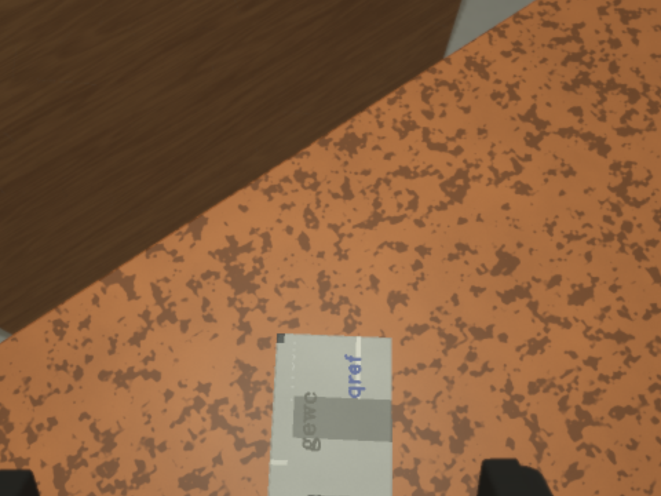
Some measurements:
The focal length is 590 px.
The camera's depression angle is 67°.
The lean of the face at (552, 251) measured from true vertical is 90°.
